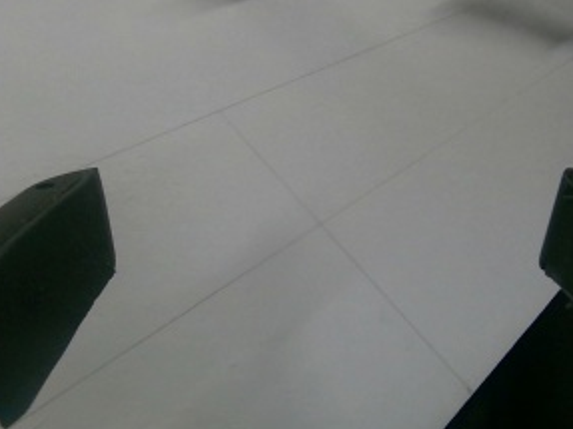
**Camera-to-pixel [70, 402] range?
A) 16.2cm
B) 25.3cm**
A) 16.2cm

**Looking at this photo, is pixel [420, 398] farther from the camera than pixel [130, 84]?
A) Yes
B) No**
B) No

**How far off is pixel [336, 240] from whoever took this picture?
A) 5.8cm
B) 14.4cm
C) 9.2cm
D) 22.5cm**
D) 22.5cm

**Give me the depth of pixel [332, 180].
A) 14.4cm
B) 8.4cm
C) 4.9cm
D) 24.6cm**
D) 24.6cm

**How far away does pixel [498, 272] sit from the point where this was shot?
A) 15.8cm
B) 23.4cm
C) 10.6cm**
B) 23.4cm

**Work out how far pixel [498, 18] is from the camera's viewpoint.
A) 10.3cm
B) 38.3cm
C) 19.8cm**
B) 38.3cm

